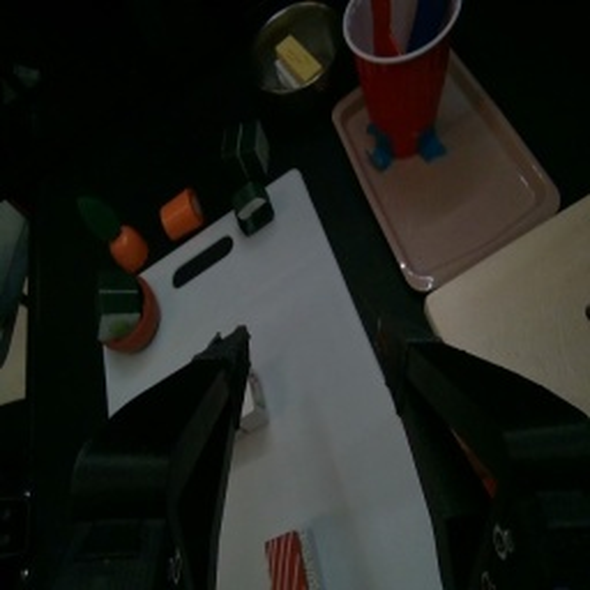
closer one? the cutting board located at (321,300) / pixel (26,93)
the cutting board located at (321,300)
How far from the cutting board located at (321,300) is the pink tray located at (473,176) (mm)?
about 181mm
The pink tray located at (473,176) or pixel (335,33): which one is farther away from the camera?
pixel (335,33)
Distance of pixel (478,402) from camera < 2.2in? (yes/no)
no
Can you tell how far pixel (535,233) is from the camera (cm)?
about 22.1cm
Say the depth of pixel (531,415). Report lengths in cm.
about 7.5cm
